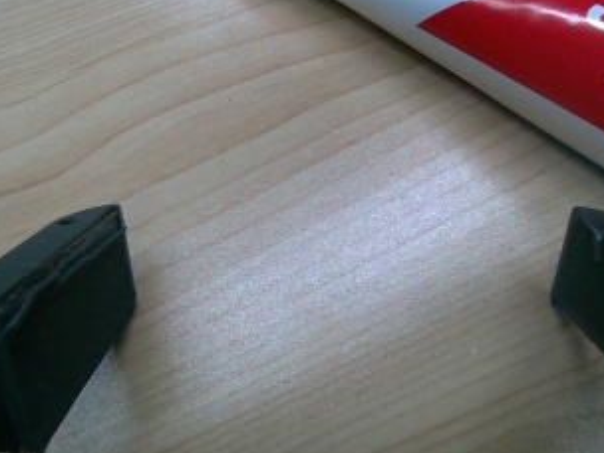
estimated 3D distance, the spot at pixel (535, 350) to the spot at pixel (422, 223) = 3.8 cm
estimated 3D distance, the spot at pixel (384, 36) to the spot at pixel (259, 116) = 4.6 cm
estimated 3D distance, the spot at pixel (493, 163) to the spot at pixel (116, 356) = 10.3 cm
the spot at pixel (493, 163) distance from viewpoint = 11.2 cm
